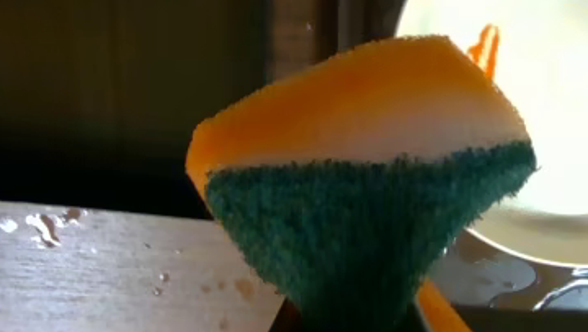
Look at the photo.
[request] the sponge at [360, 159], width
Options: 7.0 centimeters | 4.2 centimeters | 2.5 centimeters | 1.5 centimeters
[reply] 4.2 centimeters
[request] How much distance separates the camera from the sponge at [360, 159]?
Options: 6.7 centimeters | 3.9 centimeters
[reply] 6.7 centimeters
